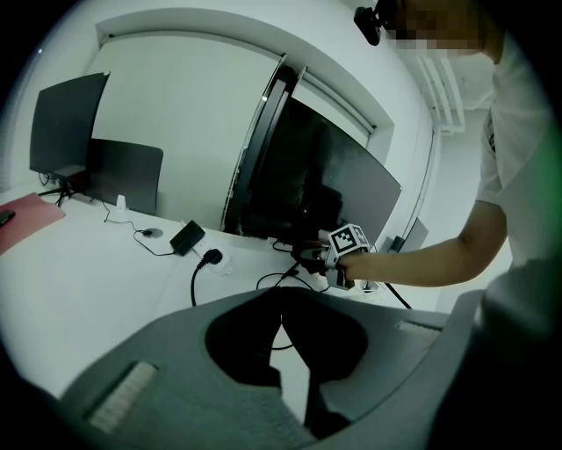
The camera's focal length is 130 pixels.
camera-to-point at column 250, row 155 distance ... 68.0 cm.
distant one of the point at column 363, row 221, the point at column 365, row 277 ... The point at column 363, row 221.
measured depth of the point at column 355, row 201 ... 42.3 cm.
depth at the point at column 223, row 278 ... 29.8 cm.
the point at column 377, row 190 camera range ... 43.6 cm.
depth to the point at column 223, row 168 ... 60.1 cm.
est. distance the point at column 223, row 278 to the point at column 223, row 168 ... 52.5 cm.
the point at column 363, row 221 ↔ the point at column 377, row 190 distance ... 13.4 cm.
